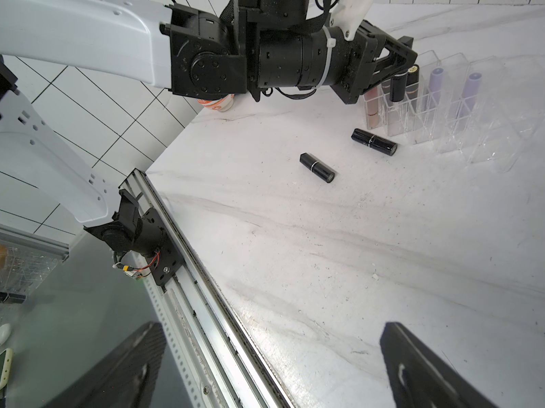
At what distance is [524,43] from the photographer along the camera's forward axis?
0.373m

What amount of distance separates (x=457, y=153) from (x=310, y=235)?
246 millimetres

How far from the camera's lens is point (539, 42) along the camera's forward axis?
14.30 inches

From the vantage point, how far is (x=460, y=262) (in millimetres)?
284

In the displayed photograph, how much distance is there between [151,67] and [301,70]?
0.144 meters

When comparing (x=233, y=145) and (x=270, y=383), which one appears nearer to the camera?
(x=270, y=383)

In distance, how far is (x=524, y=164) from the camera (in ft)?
0.985

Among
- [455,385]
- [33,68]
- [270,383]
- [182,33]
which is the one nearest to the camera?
[455,385]

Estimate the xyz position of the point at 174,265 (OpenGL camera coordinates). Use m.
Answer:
(-0.197, -0.116, -0.461)

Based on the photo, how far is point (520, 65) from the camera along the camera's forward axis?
1.180ft

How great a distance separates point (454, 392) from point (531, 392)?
0.921 feet

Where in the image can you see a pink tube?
(374, 106)

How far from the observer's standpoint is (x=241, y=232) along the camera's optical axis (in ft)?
1.446

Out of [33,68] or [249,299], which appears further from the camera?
[33,68]

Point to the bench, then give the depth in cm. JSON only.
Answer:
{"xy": [414, 247], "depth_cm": 31.1}

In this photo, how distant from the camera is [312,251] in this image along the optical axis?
367mm

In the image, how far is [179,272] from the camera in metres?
0.461

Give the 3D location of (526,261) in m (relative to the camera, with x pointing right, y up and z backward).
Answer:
(0.288, -0.061, -0.260)

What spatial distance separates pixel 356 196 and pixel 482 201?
15.7 cm
